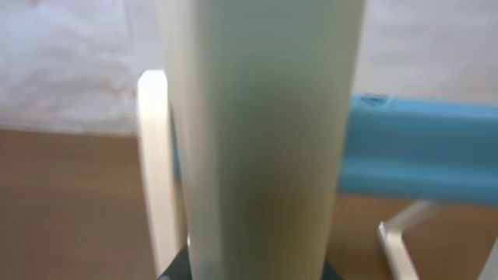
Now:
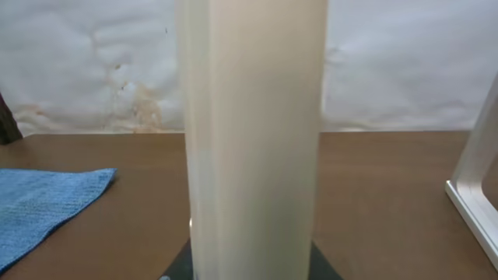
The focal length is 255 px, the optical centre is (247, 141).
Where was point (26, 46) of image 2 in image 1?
out of view
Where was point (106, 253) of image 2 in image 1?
out of view
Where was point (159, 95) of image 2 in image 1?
out of view
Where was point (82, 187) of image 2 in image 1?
out of view
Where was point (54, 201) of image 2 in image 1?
out of view
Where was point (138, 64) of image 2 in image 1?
out of view
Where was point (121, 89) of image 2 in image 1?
out of view
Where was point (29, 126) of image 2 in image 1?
out of view
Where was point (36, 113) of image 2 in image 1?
out of view
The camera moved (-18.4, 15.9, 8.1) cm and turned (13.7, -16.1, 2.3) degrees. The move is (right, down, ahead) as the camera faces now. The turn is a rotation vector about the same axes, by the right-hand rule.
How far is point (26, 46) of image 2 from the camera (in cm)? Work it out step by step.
In image 1: out of view, so can't triangulate
Estimated depth: about 63.2 cm
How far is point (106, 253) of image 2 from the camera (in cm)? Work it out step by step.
In image 1: out of view, so can't triangulate
Estimated depth: about 27.7 cm
